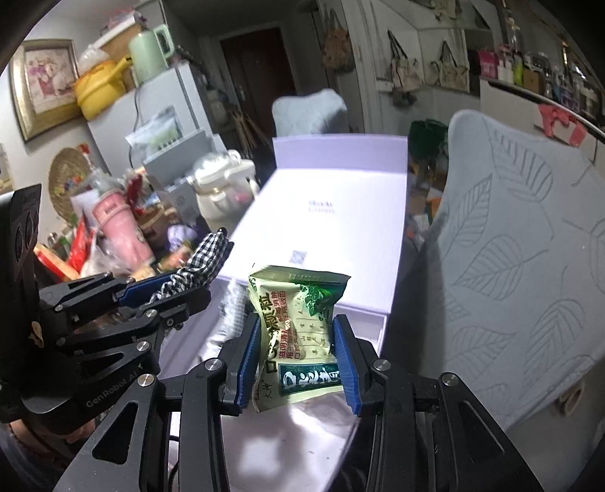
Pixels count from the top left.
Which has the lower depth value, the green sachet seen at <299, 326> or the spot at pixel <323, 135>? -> The green sachet seen at <299, 326> is in front.
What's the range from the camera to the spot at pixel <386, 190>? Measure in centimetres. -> 29.6 cm.
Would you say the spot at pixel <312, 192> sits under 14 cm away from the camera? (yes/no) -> No
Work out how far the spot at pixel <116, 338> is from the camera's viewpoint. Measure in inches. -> Approximately 3.4 in.
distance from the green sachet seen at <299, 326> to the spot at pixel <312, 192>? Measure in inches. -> Approximately 10.1 in.
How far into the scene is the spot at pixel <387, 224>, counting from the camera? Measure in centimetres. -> It's roughly 26.2 cm from the lens.
